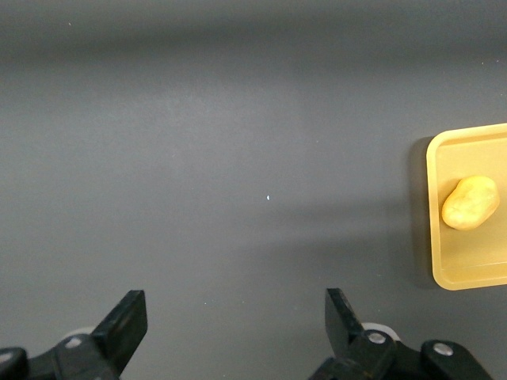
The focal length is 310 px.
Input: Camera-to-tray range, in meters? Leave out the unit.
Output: 0.528
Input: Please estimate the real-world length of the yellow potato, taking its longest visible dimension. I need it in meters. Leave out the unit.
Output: 0.092
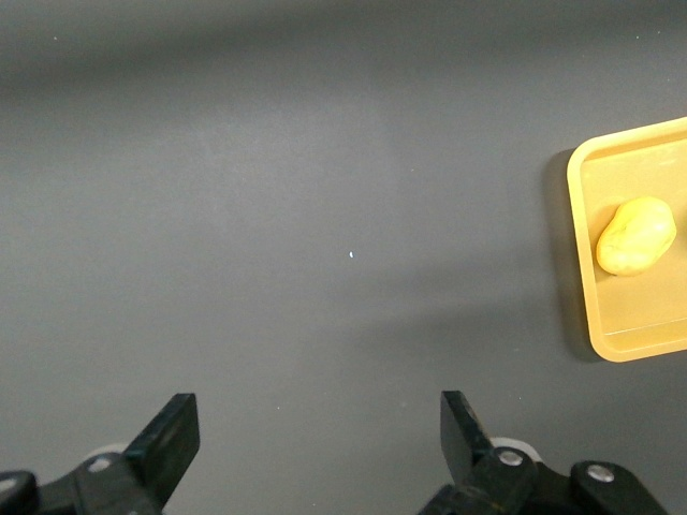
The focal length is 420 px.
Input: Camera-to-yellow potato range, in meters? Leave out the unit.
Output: 0.451
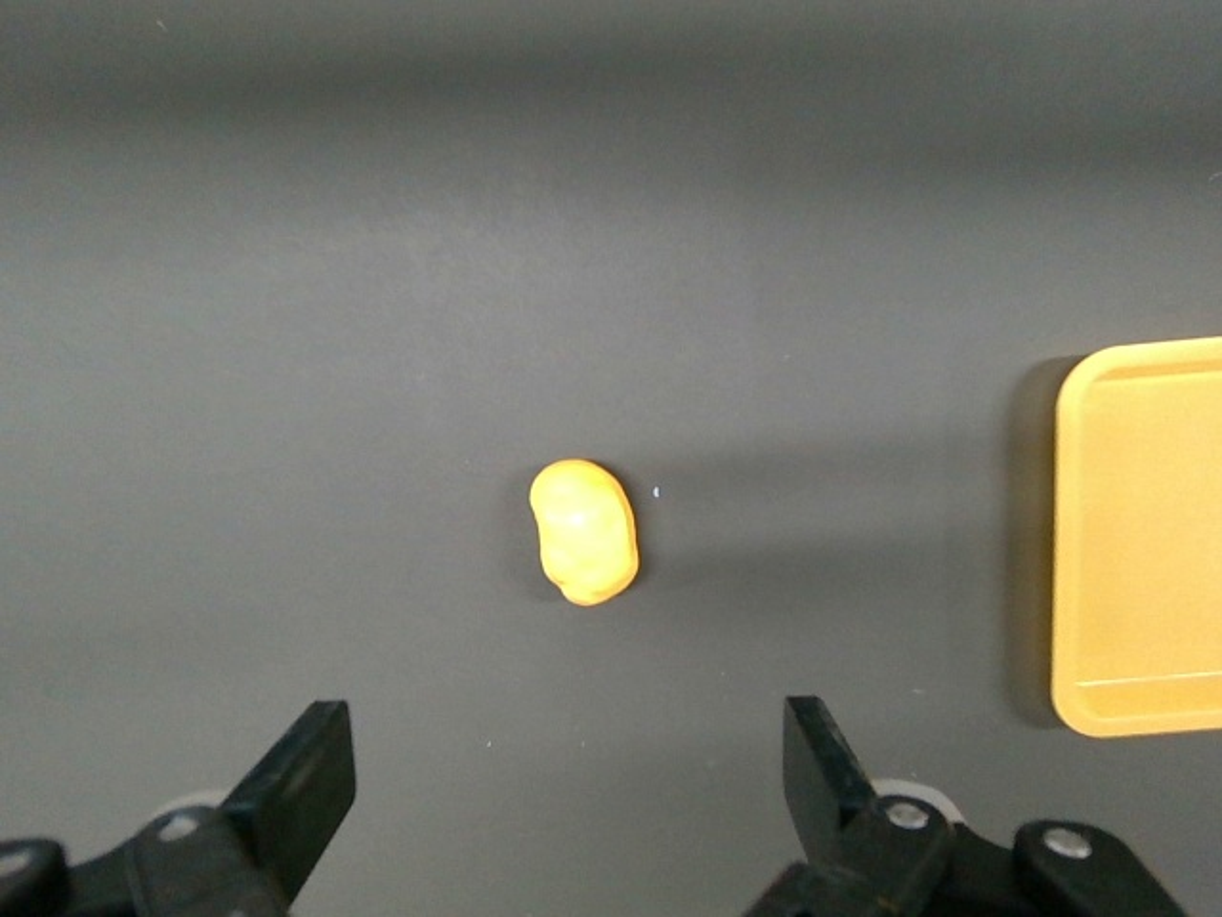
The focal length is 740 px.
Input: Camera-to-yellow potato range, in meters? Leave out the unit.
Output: 0.449
